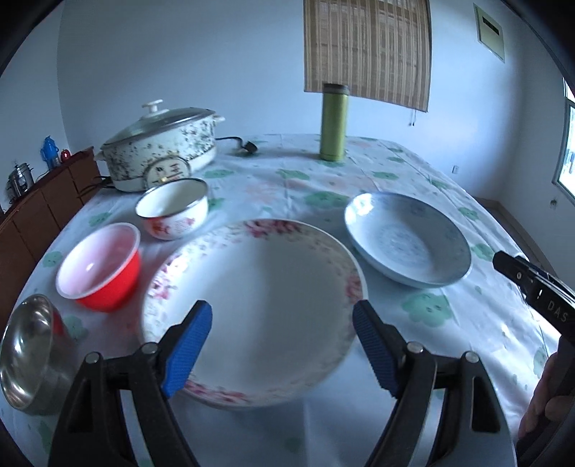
Give the pixel coordinates of the pink-flowered plate.
(x=251, y=308)
Not the pixel distance, the real one: how far is point (x=446, y=346) from point (x=342, y=298)? Answer in a sentence.
It comes to 12.0 cm.
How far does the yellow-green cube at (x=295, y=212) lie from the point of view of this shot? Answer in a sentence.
I don't see the yellow-green cube anywhere in the frame.
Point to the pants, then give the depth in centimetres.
I don't see any pants in this image.
Give the depth of point (x=458, y=285) relative to the camera. Tell me briefly.
Around 19.8 cm.
Do you have the lidded electric pot in sight? Write 1 for yes and 0 for no.
1
Point to a red bowl, then give the depth in centimetres.
(x=98, y=264), 20.2 cm
